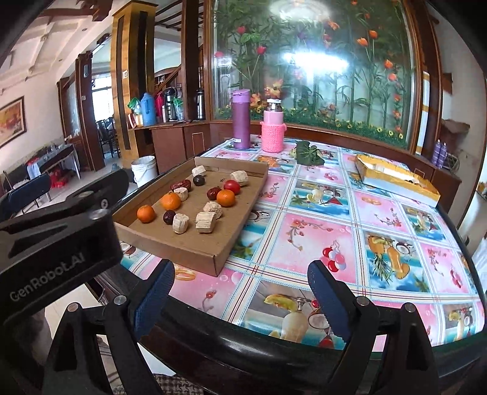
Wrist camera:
Q: The tray near <203, 252> is how far from the camera?
A: 0.197m.
Q: Can you estimate how wide the tangerine near <171, 200> actually is?
A: 0.035m.
Q: Depth of the tangerine near <171, 200> from the viewer?
A: 0.318m.
